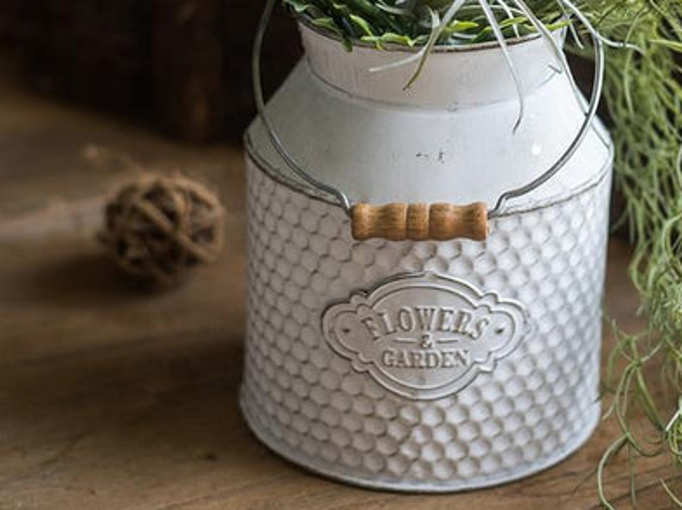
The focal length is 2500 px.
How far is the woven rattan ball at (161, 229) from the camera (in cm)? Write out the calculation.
Opposite edges: (99, 229), (224, 229)
Actual size: about 6.0 cm
Size in pixels = 224 - 99 = 125 px
Depth = focal length * actual size / size in pixels = 2500 * 6.0 / 125 = 120.0 cm
